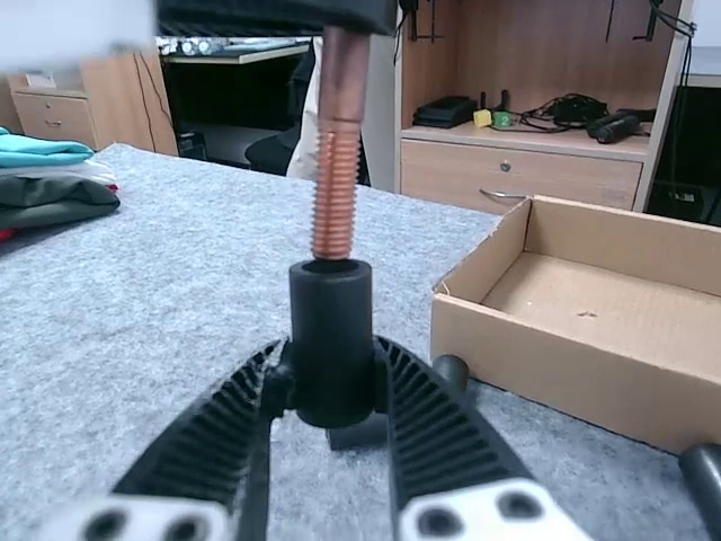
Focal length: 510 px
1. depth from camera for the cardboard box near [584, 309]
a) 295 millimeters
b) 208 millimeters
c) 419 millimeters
a
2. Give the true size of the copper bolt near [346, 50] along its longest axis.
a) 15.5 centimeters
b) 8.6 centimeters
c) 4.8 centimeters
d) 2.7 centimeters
c
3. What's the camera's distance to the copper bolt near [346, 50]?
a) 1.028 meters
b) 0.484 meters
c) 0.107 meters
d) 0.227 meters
c
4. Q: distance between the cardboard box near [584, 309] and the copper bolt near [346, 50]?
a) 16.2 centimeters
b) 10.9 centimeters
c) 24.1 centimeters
c
